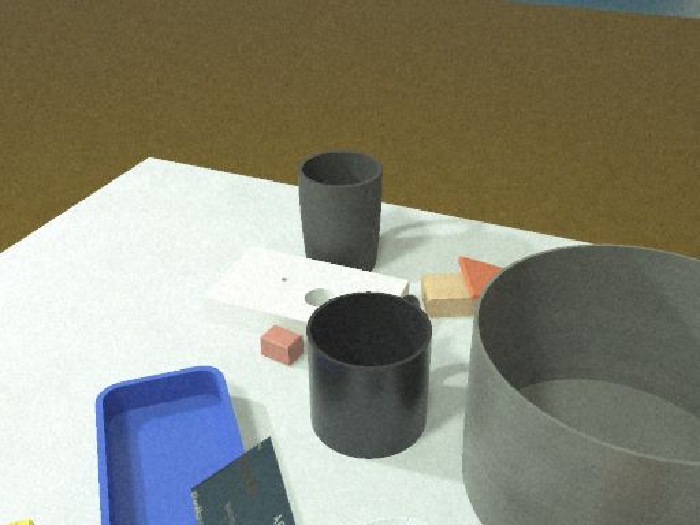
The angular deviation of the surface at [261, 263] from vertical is 90°.
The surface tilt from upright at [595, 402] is 90°.
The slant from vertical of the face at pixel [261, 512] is 16°.
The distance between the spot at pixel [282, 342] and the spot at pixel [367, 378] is 5.5 inches.
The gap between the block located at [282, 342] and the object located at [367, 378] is 1.6 inches.
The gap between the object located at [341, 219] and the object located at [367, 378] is 4.9 inches.
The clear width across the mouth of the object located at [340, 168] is 2.9 inches.
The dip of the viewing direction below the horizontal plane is 33°.
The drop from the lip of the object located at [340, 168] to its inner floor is 3.9 inches.
